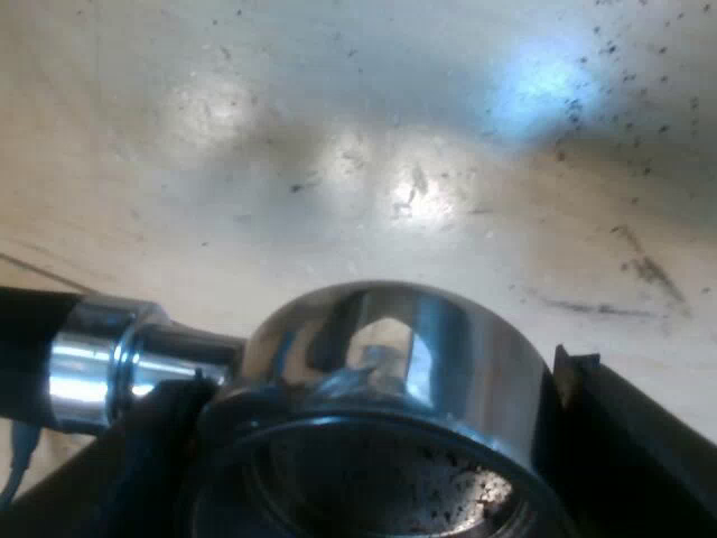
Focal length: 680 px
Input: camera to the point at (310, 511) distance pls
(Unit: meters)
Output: 0.123
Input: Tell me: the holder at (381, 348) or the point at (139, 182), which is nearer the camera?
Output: holder at (381, 348)
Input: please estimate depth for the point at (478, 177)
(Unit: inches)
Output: 9.6
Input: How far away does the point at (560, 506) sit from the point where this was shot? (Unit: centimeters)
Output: 9.3
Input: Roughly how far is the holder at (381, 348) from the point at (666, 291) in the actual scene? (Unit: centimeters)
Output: 17.0
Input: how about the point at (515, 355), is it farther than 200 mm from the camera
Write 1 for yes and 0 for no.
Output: 0
